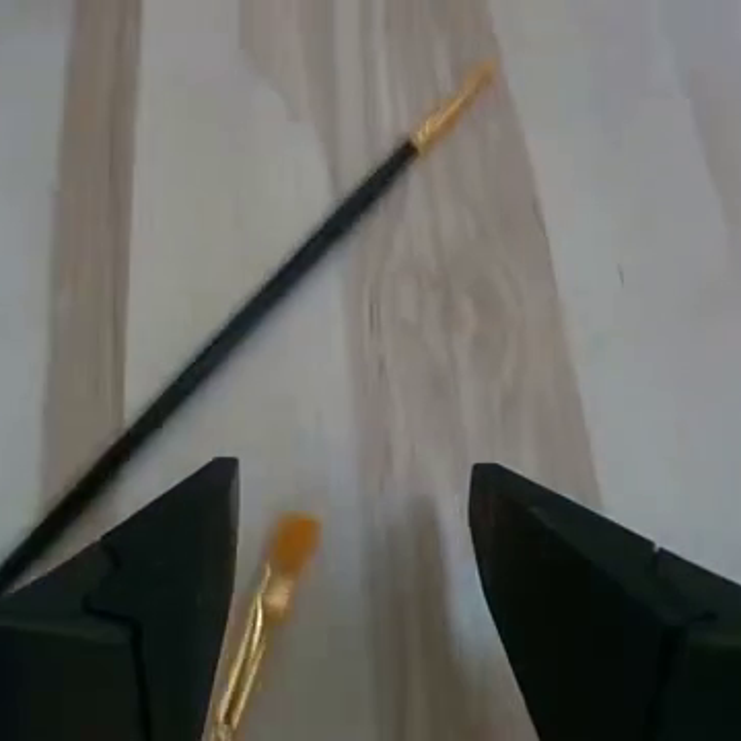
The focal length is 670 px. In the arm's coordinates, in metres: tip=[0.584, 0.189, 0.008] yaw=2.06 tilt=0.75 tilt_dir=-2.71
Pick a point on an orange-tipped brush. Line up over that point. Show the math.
Orange-tipped brush: pixel (264, 620)
Where the gripper would land: (348, 504)
Error right in the picture: about -0.015 m
Error up in the picture: about -0.019 m
Picture right, in the arm's axes = (cos(yaw), sin(yaw)) = (cos(2.06), sin(2.06)) = (-0.470, 0.883)
Picture up, in the arm's axes = (-sin(yaw), cos(yaw)) = (-0.883, -0.470)
Move = error right * picture right + error up * picture up = -0.015 * (-0.470, 0.883) + (-0.019) * (-0.883, -0.470) = (0.024, -0.004) m
Target = tip + move = (0.584, 0.189) + (0.024, -0.004) = (0.608, 0.185) m
Length of the move = sqrt(0.024^2 + (-0.004)^2) = 0.024 m
Already lined up (within 0.02 m)? 0.024 >= 0.02, so no
